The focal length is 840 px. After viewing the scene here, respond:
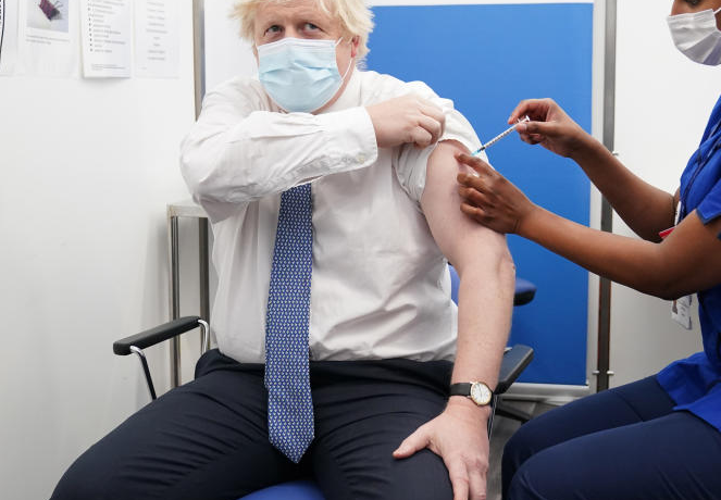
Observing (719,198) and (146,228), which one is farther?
(146,228)

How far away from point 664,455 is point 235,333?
0.76 meters

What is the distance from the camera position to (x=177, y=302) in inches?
92.1

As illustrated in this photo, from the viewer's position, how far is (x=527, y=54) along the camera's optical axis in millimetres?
3110

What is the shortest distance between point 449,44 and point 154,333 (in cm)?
190

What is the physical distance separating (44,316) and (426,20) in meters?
1.91

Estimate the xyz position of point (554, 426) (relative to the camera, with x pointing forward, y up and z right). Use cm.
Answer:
(144, -30, 33)

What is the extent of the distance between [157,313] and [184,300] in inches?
4.9

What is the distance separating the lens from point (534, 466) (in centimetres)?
124

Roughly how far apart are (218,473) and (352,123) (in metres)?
0.60

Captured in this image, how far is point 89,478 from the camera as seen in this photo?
51.3 inches

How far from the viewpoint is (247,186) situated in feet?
4.67

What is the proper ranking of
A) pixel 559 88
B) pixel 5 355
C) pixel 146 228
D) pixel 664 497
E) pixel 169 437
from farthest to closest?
pixel 559 88
pixel 146 228
pixel 5 355
pixel 169 437
pixel 664 497

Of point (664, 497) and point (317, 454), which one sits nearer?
point (664, 497)

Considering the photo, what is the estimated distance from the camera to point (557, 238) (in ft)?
4.43

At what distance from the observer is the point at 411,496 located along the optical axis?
46.2 inches

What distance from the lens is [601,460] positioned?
1189 mm

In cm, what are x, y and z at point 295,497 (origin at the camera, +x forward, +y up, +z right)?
(135, -39, -10)

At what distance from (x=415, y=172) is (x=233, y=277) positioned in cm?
38

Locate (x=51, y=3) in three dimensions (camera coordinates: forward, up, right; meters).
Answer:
(1.82, 0.53, -0.66)

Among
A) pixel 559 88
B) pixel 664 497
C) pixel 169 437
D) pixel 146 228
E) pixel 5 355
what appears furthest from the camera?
pixel 559 88

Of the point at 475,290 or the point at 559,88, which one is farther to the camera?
the point at 559,88

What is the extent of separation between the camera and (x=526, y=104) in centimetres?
169
